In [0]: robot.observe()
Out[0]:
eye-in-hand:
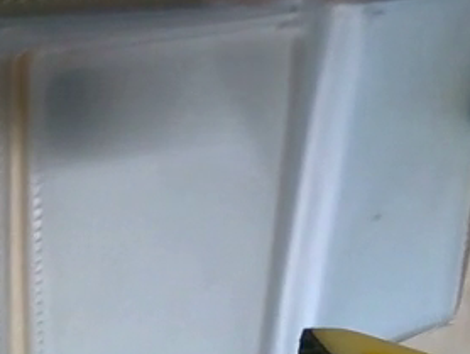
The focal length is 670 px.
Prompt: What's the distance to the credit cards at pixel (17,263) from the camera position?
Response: Relative to the camera, the credit cards at pixel (17,263) sit at a depth of 11.1 cm.

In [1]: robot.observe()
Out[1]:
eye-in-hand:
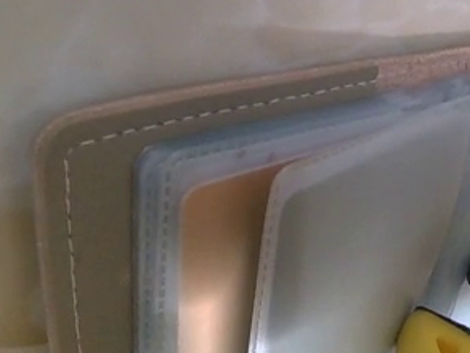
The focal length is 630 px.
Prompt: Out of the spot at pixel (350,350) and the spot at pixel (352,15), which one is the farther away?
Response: Ranking the spot at pixel (350,350) and the spot at pixel (352,15) by depth, the farther comes out as the spot at pixel (350,350).

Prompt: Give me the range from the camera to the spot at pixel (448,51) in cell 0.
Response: The spot at pixel (448,51) in cell 0 is at a depth of 16.2 cm.

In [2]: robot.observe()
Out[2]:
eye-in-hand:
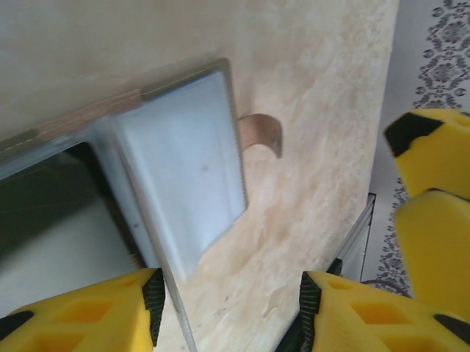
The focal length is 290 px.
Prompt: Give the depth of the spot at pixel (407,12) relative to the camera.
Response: Looking through the camera, the spot at pixel (407,12) is about 46.5 cm away.

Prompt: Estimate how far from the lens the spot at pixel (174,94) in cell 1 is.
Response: The estimated depth of the spot at pixel (174,94) in cell 1 from the camera is 9.1 cm.

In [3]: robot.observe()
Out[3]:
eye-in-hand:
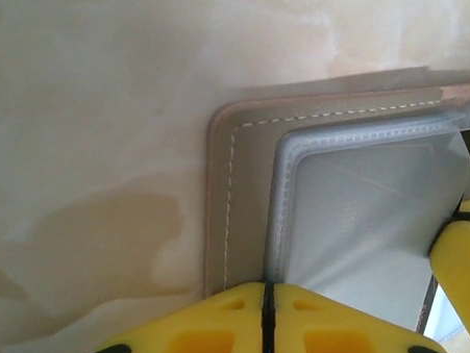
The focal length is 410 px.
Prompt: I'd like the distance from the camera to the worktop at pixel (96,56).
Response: From where the picture was taken, the worktop at pixel (96,56) is about 5.9 cm away.

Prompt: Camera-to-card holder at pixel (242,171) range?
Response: The depth of the card holder at pixel (242,171) is 7.9 cm.

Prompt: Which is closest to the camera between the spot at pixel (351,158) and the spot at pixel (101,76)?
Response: Of the spot at pixel (351,158) and the spot at pixel (101,76), the lower depth value goes to the spot at pixel (101,76).

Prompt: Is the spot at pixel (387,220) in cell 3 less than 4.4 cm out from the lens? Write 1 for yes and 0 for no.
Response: 0

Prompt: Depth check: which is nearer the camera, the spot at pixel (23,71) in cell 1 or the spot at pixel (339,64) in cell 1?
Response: Of the two, the spot at pixel (23,71) in cell 1 and the spot at pixel (339,64) in cell 1, the one nearest the camera is the spot at pixel (23,71) in cell 1.

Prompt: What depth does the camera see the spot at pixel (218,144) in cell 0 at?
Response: The depth of the spot at pixel (218,144) in cell 0 is 12.5 cm.

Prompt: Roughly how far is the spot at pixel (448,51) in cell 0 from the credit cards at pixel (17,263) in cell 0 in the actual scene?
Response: Measured in 3D, the distance from the spot at pixel (448,51) in cell 0 to the credit cards at pixel (17,263) in cell 0 is 11.0 cm.

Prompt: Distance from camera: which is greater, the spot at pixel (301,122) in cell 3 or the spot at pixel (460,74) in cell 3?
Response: For the spot at pixel (301,122) in cell 3 versus the spot at pixel (460,74) in cell 3, the deeper object is the spot at pixel (460,74) in cell 3.

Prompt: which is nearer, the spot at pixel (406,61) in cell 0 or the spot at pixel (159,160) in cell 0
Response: Comparing the spot at pixel (406,61) in cell 0 with the spot at pixel (159,160) in cell 0, the nearer to the camera is the spot at pixel (159,160) in cell 0.

